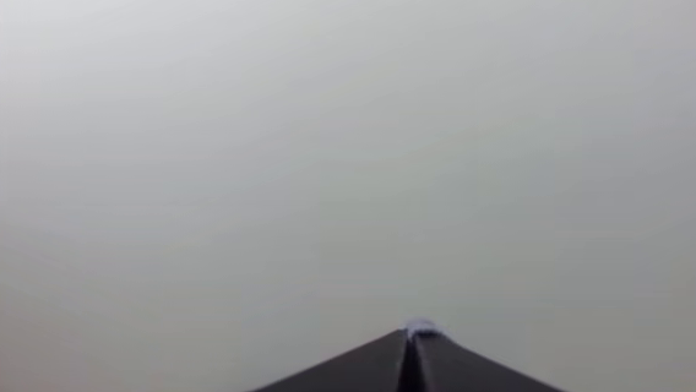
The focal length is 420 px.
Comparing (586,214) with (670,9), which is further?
(670,9)

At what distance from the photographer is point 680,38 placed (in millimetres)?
307

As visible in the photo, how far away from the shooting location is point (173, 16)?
323mm

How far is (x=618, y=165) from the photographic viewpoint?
0.288 m

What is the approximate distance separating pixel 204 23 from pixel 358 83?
144 millimetres

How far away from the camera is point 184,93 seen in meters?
0.309

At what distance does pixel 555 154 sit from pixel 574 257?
3.13 inches

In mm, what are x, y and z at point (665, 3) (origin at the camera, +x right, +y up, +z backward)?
(317, 213, -314)

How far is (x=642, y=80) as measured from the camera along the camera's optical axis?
301 mm

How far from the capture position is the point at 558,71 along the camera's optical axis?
0.995 feet

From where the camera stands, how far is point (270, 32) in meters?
0.315

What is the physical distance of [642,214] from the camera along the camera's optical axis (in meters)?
0.281

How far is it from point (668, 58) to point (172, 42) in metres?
0.448

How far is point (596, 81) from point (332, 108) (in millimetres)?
218

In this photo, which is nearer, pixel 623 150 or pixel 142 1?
pixel 623 150

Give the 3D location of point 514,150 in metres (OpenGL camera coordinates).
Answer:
(0.121, 0.035, -0.293)
